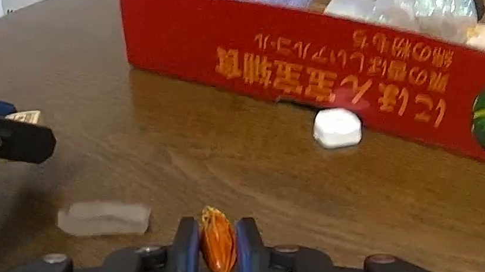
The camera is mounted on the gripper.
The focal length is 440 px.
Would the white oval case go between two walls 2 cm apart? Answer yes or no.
No
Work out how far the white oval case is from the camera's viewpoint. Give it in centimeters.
25.4
